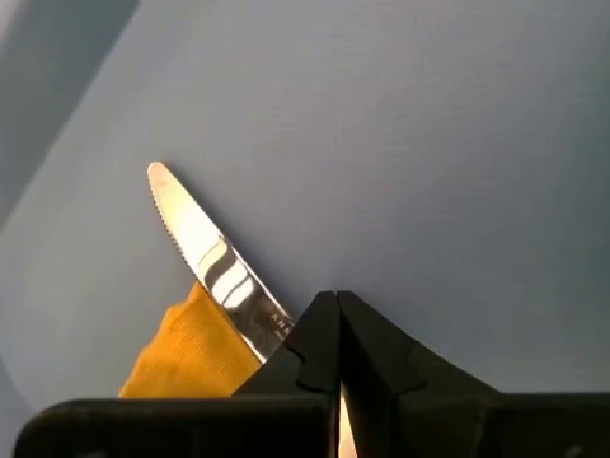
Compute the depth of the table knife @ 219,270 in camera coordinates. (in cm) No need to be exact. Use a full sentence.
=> From the lens, the table knife @ 219,270 is about 13 centimeters away.
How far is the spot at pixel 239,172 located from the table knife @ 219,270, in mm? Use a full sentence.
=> A straight line from the spot at pixel 239,172 to the table knife @ 219,270 would be 31 millimeters long.
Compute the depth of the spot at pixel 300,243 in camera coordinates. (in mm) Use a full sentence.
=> The spot at pixel 300,243 has a depth from the camera of 123 millimeters.
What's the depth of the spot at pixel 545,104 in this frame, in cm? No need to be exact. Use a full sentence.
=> The distance from the camera to the spot at pixel 545,104 is 9 centimeters.
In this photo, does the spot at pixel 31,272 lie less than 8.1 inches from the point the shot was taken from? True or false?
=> True.
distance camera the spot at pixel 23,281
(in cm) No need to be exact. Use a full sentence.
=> The depth of the spot at pixel 23,281 is 16 centimeters.
